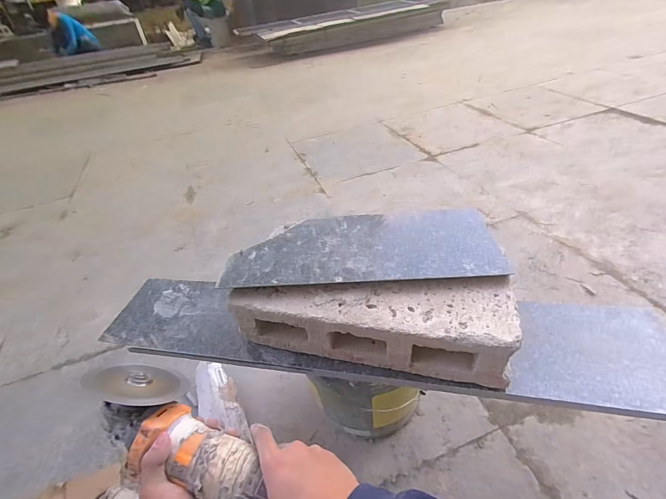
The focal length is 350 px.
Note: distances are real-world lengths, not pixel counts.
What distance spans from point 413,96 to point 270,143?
1.080 meters

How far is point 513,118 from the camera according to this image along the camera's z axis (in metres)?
2.052

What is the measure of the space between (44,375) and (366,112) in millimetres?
2092

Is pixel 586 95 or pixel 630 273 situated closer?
pixel 630 273

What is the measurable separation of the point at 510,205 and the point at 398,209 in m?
0.433

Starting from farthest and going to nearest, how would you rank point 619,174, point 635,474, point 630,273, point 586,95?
point 586,95 → point 619,174 → point 630,273 → point 635,474

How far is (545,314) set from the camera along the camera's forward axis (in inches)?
21.75

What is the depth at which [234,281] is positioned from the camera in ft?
1.669

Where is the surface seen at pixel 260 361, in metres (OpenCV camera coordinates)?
(-0.114, 0.175, 0.542)

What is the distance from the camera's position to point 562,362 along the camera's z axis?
1.594ft

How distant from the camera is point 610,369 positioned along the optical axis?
1.544 ft

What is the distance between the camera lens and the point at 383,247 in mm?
543

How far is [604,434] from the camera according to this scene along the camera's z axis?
28.05 inches

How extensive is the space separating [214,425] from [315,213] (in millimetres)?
1149

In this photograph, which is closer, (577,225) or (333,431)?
(333,431)

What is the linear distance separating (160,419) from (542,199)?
1486 mm

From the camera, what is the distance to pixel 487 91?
2439 mm

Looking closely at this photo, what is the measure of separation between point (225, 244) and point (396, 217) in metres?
0.948

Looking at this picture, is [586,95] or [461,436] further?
[586,95]

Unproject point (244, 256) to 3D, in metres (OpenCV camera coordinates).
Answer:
(-0.143, 0.011, 0.559)

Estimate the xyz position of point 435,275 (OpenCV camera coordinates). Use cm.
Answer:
(14.4, 3.6, 48.5)

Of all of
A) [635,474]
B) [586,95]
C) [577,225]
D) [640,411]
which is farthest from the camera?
[586,95]

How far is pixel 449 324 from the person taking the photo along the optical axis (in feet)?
1.443
